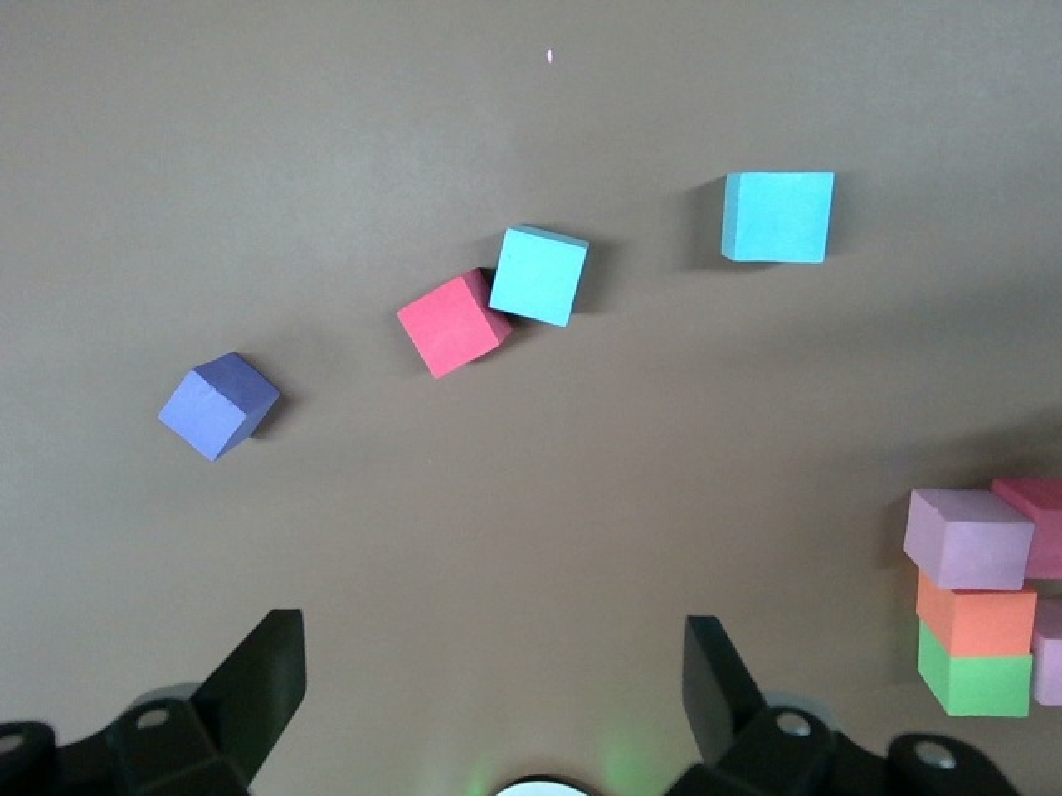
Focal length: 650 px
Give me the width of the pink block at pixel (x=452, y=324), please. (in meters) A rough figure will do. About 0.06 m.
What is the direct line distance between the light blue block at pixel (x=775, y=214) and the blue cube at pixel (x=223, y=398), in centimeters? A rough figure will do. approx 45 cm
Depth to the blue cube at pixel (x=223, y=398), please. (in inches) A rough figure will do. Maybe 21 in.
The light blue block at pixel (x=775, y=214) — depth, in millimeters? Depth: 436 mm.
